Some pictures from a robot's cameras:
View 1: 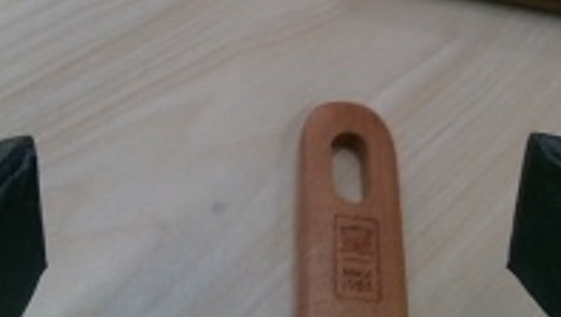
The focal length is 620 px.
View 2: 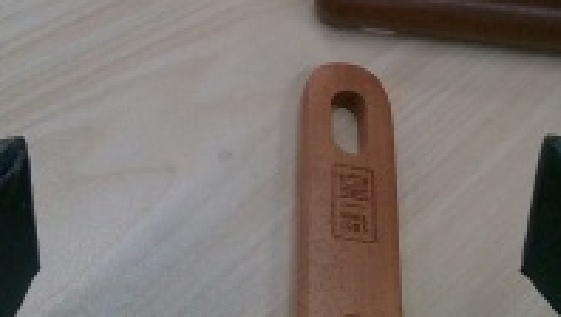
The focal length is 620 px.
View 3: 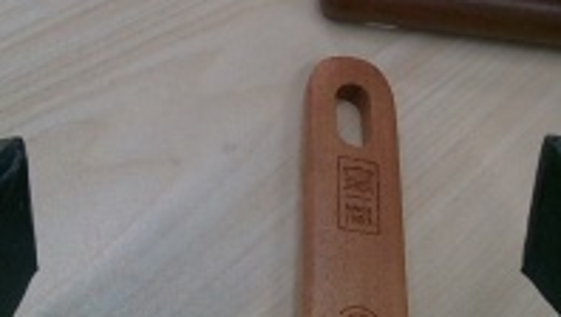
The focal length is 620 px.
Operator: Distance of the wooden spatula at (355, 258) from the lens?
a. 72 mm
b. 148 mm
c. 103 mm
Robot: b. 148 mm
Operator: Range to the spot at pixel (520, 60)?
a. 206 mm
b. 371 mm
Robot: a. 206 mm
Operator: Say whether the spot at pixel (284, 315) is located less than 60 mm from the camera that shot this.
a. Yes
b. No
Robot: b. No
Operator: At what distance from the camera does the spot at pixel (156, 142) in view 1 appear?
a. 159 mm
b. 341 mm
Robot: a. 159 mm
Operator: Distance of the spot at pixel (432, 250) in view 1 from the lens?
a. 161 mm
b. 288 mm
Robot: a. 161 mm
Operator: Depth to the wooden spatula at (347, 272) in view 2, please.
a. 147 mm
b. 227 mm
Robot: a. 147 mm
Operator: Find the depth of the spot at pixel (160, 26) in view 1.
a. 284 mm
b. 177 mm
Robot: b. 177 mm
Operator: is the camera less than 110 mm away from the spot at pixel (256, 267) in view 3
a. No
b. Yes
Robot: a. No
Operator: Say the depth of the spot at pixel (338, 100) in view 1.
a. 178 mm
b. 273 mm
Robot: a. 178 mm
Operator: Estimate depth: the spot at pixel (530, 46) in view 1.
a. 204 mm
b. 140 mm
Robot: a. 204 mm
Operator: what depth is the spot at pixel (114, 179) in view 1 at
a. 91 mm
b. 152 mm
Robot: b. 152 mm
